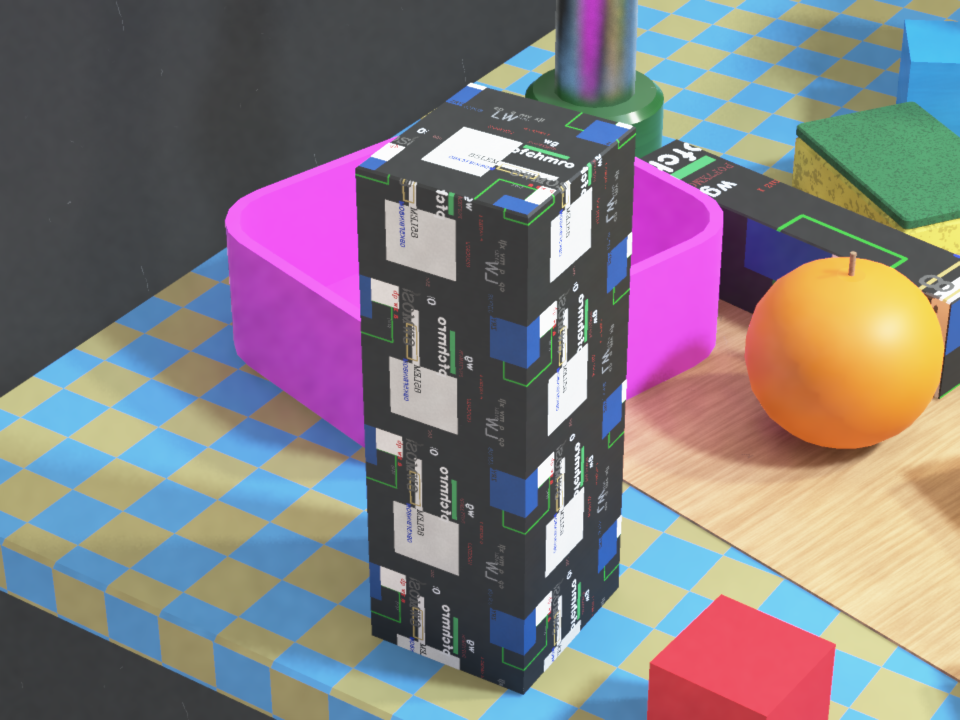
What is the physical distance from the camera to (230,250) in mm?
1010

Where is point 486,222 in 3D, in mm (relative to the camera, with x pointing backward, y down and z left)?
(-750, -44, -2)

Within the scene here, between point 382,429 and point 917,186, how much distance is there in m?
0.378

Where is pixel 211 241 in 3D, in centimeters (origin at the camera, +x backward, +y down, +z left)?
(-135.2, -6.9, 15.5)

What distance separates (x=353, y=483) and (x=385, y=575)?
0.356ft

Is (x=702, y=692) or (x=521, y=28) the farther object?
(x=521, y=28)

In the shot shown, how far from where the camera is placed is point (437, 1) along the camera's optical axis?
1479 millimetres

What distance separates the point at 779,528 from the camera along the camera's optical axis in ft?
3.053

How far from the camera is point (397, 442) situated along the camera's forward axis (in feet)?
2.689

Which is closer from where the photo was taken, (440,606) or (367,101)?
(440,606)

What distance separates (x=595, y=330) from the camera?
2.661ft

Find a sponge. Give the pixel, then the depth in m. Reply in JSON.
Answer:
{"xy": [886, 169], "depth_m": 1.108}

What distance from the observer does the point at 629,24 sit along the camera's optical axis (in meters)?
1.151

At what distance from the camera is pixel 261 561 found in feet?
3.004

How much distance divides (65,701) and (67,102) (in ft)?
1.217

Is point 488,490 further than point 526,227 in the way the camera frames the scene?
Yes

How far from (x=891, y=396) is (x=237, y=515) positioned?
0.876ft

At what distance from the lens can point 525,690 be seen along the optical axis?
33.38 inches
